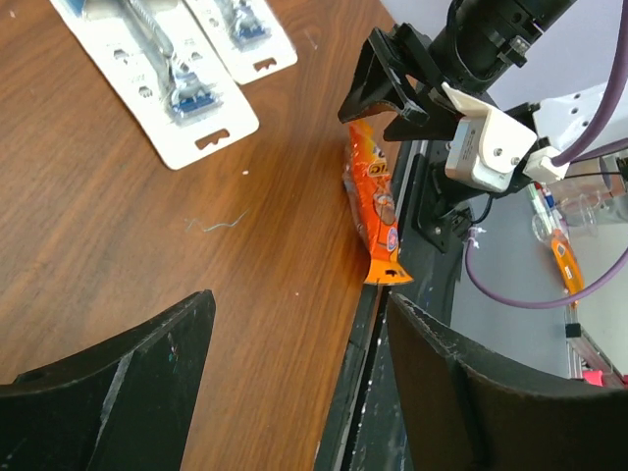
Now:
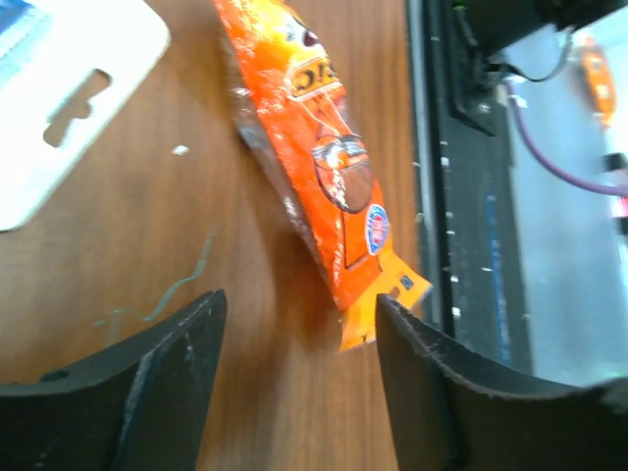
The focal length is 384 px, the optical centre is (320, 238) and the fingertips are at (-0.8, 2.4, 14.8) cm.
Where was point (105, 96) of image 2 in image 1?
[224, 140]
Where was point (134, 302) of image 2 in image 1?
[203, 220]
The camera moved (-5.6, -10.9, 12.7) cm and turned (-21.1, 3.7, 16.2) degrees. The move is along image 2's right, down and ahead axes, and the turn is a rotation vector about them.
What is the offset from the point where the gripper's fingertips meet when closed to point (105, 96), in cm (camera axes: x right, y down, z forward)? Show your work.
In image 1: (224, 140)
Lens distortion: small
Without the rotation = (224, 140) rotated by (21.1, -3.7, -16.2) degrees = (127, 7)
Parallax in y = 7 - 96 = -89 px
Pixels from centre = 7 - 238 = -231 px
Depth = (focal length · move down - pixels from centre · move ahead) / parallax = (384 · (-10.9) - (-231) · 12.7) / (-89) = (-4185.6 - (-2933.7)) / (-89) = -1251.9 / (-89) = 14.1 cm
Right of the camera ≈ -8.0 cm
Down from the camera ≈ -5.3 cm
From the fingertips = (right, down, depth) - fingertips = (-8.0, -5.3, 14.1) - (-0.8, 2.4, 14.8) = (-7.2, -7.7, -0.7) cm
Would closing now pinch that exact spot? no
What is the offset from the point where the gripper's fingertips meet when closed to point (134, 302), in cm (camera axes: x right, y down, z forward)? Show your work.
In image 1: (203, 220)
Lens distortion: small
Without the rotation = (203, 220) rotated by (21.1, -3.7, -16.2) degrees = (144, 111)
Parallax in y = 111 - 302 = -191 px
Pixels from centre = 111 - 238 = -127 px
Depth = (focal length · move down - pixels from centre · move ahead) / parallax = (384 · (-10.9) - (-127) · 12.7) / (-191) = (-4185.6 - (-1612.9)) / (-191) = -2572.7 / (-191) = 13.5 cm
Right of the camera = (x - centre x) · depth / focal length = (134 - 320) · 13.5 / 384 = -6.5 cm
Down from the camera = (y - centre y) · depth / focal length = (302 - 238) · 13.5 / 384 = 2.2 cm
From the fingertips = (right, down, depth) - fingertips = (-6.5, 2.2, 13.5) - (-0.8, 2.4, 14.8) = (-5.7, -0.2, -1.3) cm
Would closing now pinch that exact spot? no
